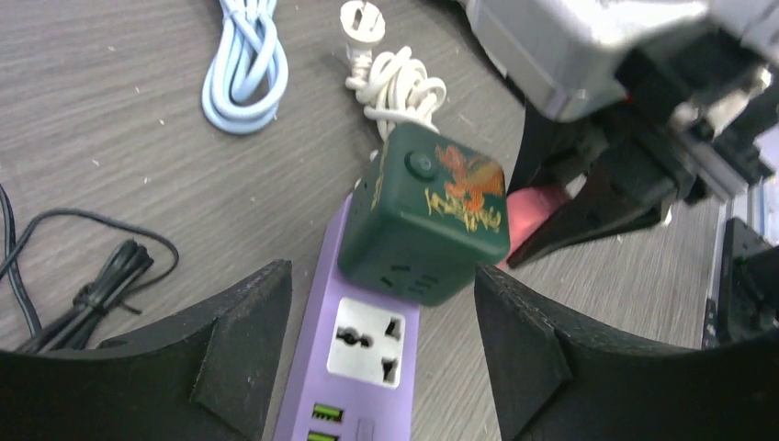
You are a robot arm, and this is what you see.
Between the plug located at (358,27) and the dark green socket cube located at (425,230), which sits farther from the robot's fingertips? the plug
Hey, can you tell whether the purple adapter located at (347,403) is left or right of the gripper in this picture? left
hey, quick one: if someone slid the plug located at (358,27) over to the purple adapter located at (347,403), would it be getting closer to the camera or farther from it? closer
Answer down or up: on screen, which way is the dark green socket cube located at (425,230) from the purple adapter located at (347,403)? up
